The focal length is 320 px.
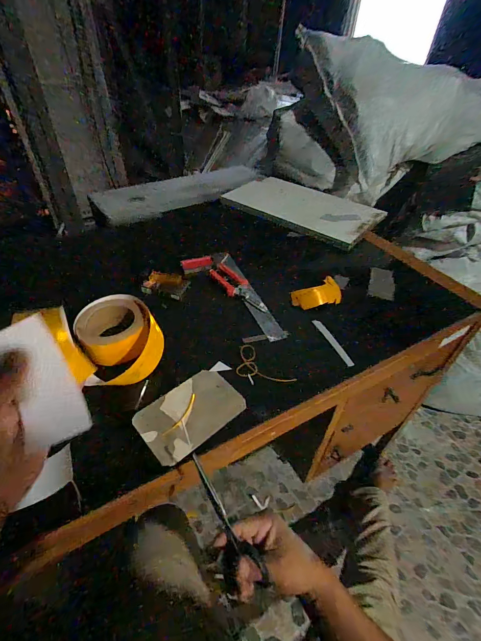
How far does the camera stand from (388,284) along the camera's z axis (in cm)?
74.8

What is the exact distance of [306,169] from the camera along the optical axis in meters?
1.133

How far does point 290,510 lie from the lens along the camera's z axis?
1082 mm

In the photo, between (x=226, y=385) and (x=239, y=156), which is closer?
(x=226, y=385)

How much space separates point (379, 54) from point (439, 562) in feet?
5.033

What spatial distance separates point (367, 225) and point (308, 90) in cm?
52.3

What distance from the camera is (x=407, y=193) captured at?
1.231 meters

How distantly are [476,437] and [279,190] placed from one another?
4.166 feet

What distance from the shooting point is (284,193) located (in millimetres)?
1051

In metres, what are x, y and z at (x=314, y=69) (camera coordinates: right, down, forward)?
(0.232, -0.791, 1.007)

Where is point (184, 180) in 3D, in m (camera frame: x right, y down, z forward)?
(-0.194, -0.480, 1.099)

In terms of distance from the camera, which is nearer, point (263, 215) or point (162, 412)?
point (162, 412)

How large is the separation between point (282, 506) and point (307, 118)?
1.325 meters

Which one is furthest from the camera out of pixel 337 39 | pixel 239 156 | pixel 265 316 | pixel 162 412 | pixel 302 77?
pixel 239 156

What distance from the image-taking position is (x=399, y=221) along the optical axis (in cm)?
127.1

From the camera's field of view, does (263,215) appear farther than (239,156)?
No

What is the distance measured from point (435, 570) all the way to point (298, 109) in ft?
5.046

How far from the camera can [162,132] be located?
45.48 inches

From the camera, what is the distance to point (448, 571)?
982 millimetres

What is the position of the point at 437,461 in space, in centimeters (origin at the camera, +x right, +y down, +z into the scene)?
(80.5, 57.4, 130.6)

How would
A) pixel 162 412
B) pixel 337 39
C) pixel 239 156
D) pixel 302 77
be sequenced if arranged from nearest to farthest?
pixel 162 412 < pixel 337 39 < pixel 302 77 < pixel 239 156

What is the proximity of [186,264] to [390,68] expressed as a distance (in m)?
0.824

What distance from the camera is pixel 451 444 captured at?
52.35 inches
